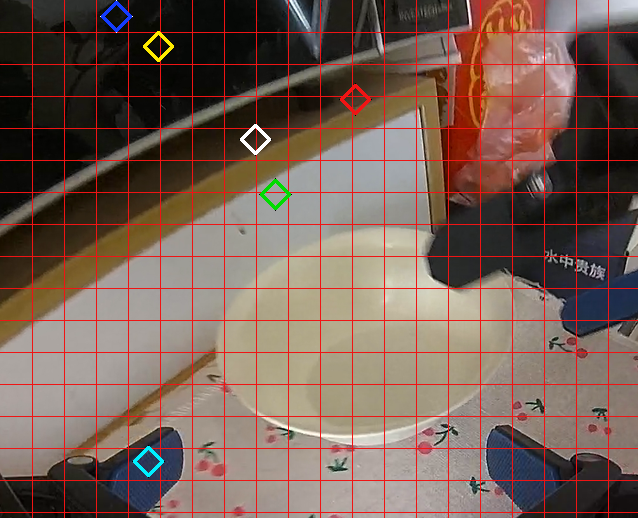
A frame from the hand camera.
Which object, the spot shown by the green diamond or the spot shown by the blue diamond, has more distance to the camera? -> spot shown by the green diamond
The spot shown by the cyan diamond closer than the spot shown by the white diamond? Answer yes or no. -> Yes
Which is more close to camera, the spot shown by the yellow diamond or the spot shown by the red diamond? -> spot shown by the yellow diamond
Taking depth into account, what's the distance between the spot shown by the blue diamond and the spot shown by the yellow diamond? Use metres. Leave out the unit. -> 0.022
